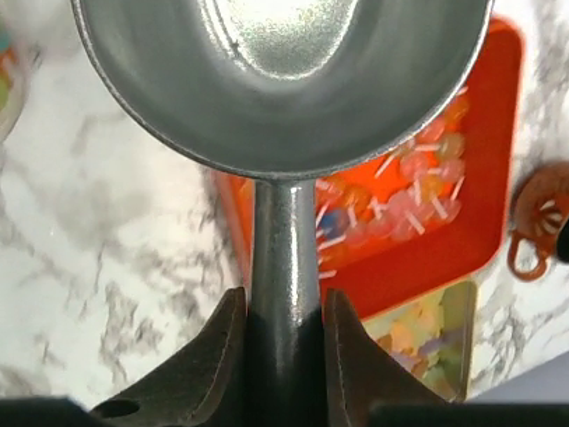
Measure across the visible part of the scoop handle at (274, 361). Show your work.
True span ~ 1.4 cm
Opposite edges: (245, 361), (323, 361)
Span in the image = 323 - 245 = 78 px
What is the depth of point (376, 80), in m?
0.12
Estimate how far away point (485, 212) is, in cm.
40.8
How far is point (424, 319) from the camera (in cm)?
48.9
